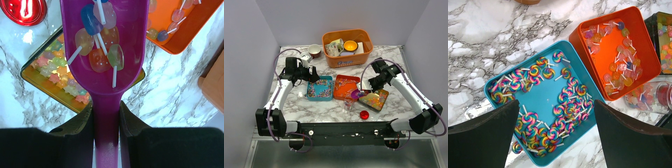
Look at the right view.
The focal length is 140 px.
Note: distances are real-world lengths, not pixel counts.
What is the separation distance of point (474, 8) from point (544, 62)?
17.7 centimetres

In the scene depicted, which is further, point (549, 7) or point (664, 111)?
point (549, 7)

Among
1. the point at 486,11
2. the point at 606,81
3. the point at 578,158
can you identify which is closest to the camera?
the point at 486,11

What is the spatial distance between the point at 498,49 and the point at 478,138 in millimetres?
247

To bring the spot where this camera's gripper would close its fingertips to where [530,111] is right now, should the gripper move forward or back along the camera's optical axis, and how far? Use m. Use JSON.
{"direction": "forward", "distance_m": 0.144}

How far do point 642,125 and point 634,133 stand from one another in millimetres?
15

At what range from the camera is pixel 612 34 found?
1.221 ft

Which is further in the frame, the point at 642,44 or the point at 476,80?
the point at 642,44

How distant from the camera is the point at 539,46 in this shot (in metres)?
0.312

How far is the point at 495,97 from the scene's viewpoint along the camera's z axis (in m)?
0.256

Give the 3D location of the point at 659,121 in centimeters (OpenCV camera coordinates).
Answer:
(29.8, 10.7, 41.1)

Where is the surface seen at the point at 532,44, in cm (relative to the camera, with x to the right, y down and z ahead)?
(-6.3, -9.3, 30.8)

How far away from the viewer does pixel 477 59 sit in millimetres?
272

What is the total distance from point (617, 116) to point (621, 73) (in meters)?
0.289

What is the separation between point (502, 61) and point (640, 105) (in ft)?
1.101

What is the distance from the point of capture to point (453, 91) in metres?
0.256

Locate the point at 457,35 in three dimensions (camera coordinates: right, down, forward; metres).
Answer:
(-0.201, -0.099, 0.265)

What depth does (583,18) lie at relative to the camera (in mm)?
353

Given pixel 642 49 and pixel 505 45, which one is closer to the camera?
pixel 505 45

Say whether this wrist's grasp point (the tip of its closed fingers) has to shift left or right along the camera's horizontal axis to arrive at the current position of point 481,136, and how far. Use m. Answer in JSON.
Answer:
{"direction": "left", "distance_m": 0.042}

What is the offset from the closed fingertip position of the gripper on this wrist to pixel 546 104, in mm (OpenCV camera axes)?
(-25, 23, 157)

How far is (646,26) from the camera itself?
38.5cm

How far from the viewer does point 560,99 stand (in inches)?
12.17

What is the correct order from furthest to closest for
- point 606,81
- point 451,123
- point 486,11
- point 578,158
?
point 606,81
point 578,158
point 486,11
point 451,123

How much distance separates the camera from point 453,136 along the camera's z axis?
6.1 centimetres

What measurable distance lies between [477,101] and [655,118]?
0.474 m

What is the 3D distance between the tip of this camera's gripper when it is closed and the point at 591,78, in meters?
0.155
